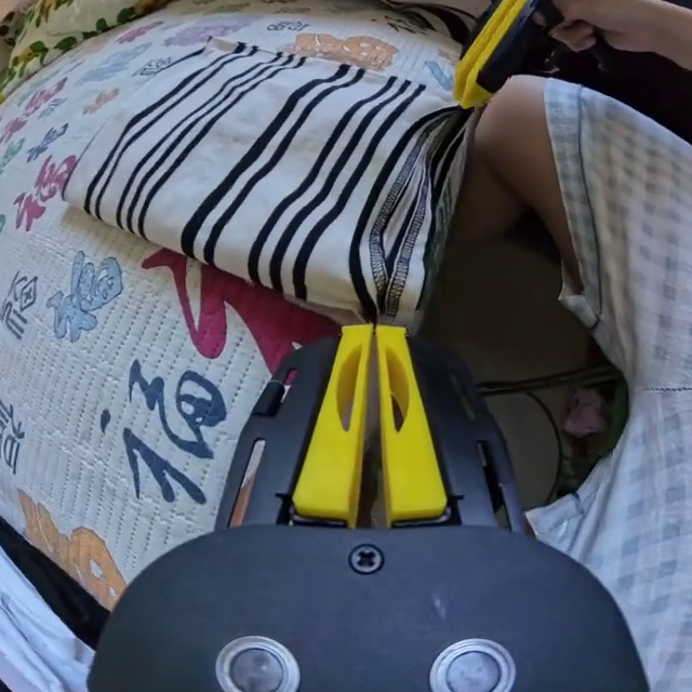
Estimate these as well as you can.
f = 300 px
How far is the surface at column 223, row 291 from where the picture was taken in m? -> 0.215
Under 0.1 meters from the camera, the surface at column 269, row 233? (yes/no) -> No.
Between the surface at column 189, row 284 and the surface at column 428, row 137, how far is it in m? -> 0.231
how far is it the surface at column 149, row 371 to the surface at column 212, row 477
(Unit: m) -> 0.088
For this image, determine the depth of the surface at column 149, row 371. (Unit: m) -> 0.198
Which is nearest the camera out of the surface at column 212, row 477 and the surface at column 189, row 284? -> surface at column 212, row 477
From the camera's point of view, is the surface at column 146, row 550 or the surface at column 428, row 137 farther away? -> surface at column 428, row 137
